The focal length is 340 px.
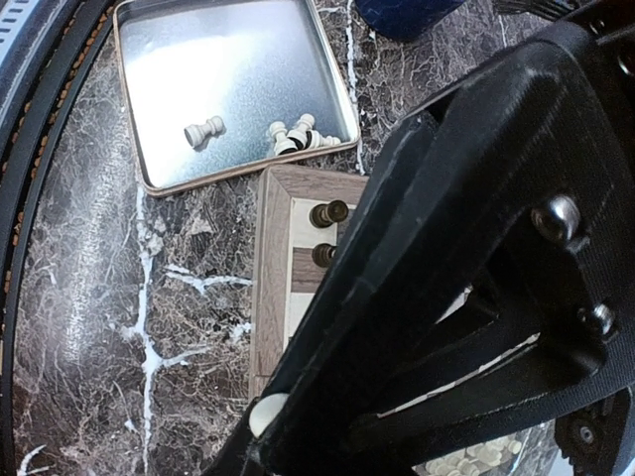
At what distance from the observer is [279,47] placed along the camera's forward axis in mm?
251

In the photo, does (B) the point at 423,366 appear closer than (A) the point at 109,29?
Yes

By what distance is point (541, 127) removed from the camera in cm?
3.4

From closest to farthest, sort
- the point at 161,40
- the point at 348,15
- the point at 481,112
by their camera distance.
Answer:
1. the point at 481,112
2. the point at 161,40
3. the point at 348,15

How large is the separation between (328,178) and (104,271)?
17.1 cm

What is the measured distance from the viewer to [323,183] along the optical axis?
0.764 ft

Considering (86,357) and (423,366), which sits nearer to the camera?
(423,366)

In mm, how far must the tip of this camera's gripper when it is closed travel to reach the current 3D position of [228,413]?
169

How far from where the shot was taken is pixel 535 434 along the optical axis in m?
0.346

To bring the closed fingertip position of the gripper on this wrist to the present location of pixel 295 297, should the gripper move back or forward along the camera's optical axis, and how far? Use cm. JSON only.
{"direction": "forward", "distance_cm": 12.9}

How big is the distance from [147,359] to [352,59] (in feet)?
0.973

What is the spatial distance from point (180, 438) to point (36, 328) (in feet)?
0.447

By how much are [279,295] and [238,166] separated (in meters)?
0.091

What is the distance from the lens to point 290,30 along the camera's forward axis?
0.254 m

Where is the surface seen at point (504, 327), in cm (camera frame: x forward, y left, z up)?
(7.4, -4.9, -2.2)

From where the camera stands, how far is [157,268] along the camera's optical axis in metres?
0.219

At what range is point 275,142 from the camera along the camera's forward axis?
0.247 m

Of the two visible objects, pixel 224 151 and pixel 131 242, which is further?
pixel 224 151

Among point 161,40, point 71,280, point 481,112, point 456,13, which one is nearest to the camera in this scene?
point 481,112

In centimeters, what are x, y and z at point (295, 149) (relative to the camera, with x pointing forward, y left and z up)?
(23.4, 0.9, 6.3)

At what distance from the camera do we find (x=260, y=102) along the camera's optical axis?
0.245m

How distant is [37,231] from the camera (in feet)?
0.626

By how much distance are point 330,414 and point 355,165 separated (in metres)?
0.236

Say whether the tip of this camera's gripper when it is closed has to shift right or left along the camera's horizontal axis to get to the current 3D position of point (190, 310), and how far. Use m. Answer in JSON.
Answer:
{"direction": "left", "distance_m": 0.082}

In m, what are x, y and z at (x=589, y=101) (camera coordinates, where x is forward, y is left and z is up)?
(0.031, -0.037, 0.018)

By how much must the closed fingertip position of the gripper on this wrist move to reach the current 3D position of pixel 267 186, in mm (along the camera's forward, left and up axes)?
(127, 27, 86)

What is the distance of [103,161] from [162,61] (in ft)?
0.290
